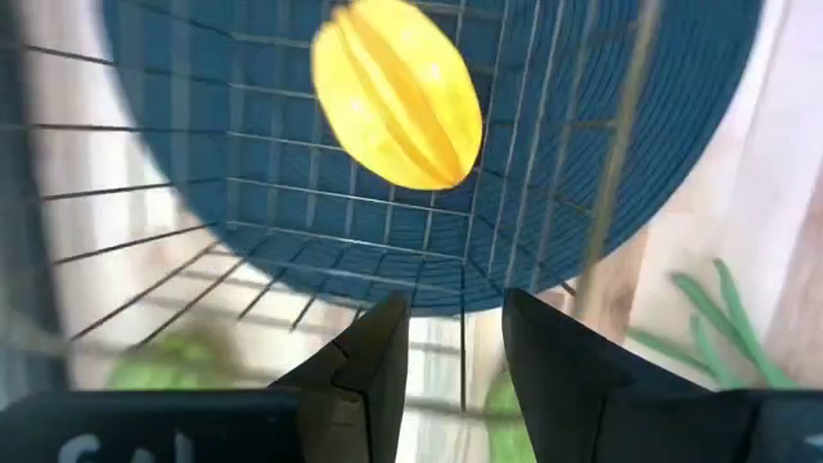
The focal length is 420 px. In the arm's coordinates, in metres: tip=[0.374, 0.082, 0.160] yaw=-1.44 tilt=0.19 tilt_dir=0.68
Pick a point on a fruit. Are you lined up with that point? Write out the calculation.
Fruit: at (400, 89)
Where the gripper would land: (458, 220)
Offset right in the picture ≈ -0.026 m
Offset up in the picture ≈ 0.070 m
Picture right, in the arm's axes = (cos(yaw), sin(yaw)) = (cos(-1.44), sin(-1.44)) = (0.130, -0.991)
Picture up, in the arm's axes = (-sin(yaw), cos(yaw)) = (0.991, 0.130)
Move = offset right · picture right + offset up · picture up = -0.026 · (0.130, -0.991) + 0.070 · (0.991, 0.130) = (0.066, 0.035) m
Goal = tip + move = (0.374, 0.082) + (0.066, 0.035) = (0.440, 0.117) m
Distance to move = √(0.066² + 0.035²) = 0.075 m
Lined up (within 0.02 m)? 0.075 ≥ 0.02, so no
